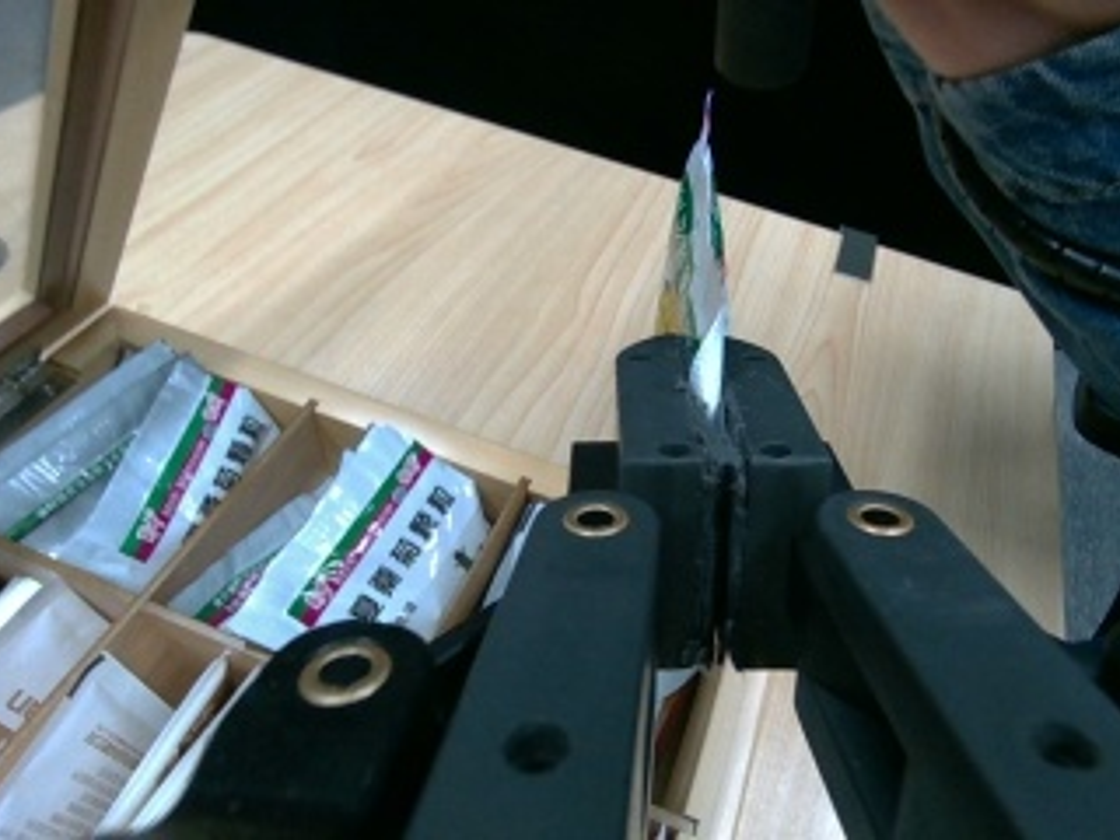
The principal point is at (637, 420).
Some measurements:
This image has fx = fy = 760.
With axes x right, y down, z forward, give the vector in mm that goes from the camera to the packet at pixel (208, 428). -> (-123, 2, 216)
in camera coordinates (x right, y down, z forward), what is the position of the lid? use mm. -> (-117, -66, 146)
